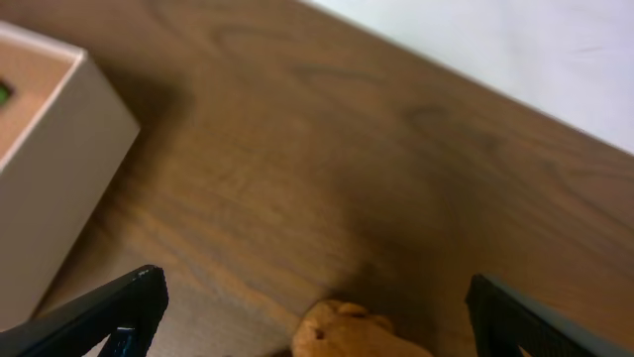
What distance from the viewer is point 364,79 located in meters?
0.371

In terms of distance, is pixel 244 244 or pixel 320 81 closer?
pixel 244 244

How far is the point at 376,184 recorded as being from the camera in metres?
0.323

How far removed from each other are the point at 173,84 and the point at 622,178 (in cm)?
51.4

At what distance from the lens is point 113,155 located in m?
0.277

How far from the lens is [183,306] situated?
25.9 centimetres

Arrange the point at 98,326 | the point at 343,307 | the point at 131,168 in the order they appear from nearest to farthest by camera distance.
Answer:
the point at 98,326 < the point at 343,307 < the point at 131,168

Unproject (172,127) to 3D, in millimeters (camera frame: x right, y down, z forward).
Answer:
(-139, -49, 316)

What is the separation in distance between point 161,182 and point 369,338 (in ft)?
0.722

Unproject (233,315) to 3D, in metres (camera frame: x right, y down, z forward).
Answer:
(-0.066, 0.113, 0.261)

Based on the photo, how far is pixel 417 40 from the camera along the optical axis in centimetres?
38.8

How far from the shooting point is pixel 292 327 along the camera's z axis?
26.4 centimetres

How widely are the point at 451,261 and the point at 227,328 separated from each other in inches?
8.23

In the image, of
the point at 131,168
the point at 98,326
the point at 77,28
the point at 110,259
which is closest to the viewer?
the point at 98,326

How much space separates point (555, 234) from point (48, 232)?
452 mm

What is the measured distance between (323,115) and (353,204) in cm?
10.2

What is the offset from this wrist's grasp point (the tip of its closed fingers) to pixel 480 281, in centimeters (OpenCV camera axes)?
(4.7, -0.6, -0.5)

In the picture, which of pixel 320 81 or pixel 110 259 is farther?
pixel 320 81

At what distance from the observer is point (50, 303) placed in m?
0.247

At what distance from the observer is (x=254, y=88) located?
0.346 meters

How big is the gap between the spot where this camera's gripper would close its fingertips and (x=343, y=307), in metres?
0.139

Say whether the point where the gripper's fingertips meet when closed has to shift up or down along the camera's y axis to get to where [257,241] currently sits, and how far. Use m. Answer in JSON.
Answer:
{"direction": "down", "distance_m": 0.022}

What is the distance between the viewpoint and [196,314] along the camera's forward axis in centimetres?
25.8

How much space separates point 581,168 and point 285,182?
339mm

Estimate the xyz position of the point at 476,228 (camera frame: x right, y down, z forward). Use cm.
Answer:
(16.3, 5.1, 32.0)

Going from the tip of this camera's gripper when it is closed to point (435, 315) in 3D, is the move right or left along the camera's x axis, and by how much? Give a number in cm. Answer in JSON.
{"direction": "right", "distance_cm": 10.7}

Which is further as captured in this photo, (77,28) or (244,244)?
(77,28)
